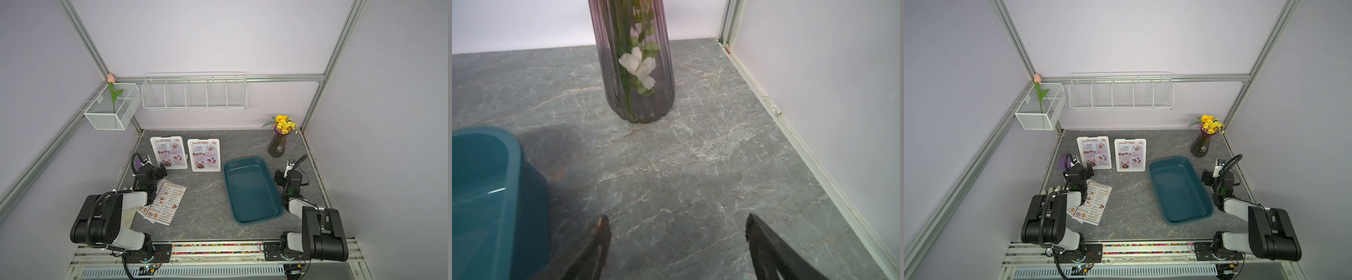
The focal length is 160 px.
| remaining fingertip advance to the teal tray at pixel (512, 157) | 3.2 centimetres. |
| gripper lateral delta to the teal tray at pixel (512, 157) | 12.2 centimetres left. |
| the teal tray at pixel (512, 157) vertical misalignment, end effector frame | 2.3 centimetres up. |
